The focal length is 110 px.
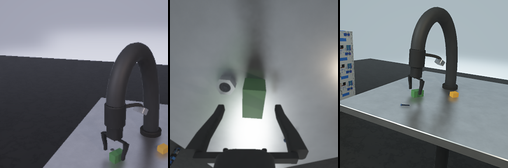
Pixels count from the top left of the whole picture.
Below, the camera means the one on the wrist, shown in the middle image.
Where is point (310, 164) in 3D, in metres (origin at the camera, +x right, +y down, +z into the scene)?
(0.918, 1.297, 1.832)

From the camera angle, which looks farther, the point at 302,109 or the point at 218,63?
the point at 302,109

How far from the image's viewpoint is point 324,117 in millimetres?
209

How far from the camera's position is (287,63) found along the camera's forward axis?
0.513ft

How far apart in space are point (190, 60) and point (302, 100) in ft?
0.60

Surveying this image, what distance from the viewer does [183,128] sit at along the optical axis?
24.1 centimetres

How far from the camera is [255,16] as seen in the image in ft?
0.42

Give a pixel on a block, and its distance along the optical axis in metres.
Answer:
[253,98], 0.152 metres

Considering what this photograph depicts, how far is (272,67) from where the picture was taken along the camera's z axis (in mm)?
161

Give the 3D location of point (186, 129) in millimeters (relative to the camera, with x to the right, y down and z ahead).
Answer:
(-141, 95, 242)

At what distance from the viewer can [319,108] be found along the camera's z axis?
0.647 ft

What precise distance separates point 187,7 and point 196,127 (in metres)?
0.21

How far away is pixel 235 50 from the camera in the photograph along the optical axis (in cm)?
15.0

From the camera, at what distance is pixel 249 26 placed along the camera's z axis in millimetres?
134

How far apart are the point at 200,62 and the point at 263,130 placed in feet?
0.58

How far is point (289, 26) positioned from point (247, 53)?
6.0cm
